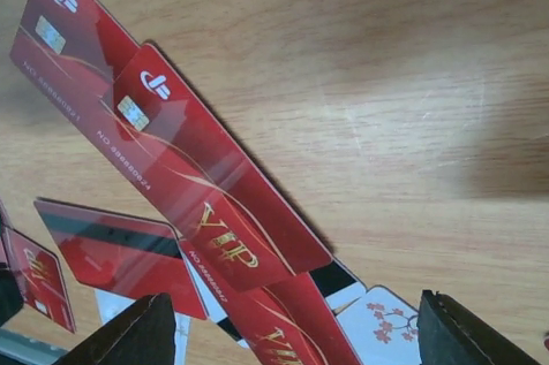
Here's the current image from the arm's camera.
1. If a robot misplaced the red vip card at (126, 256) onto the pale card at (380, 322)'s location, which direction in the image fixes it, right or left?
left
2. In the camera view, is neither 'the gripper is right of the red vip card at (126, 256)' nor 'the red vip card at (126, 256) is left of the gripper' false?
yes
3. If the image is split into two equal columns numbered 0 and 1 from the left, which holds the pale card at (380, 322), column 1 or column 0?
column 1
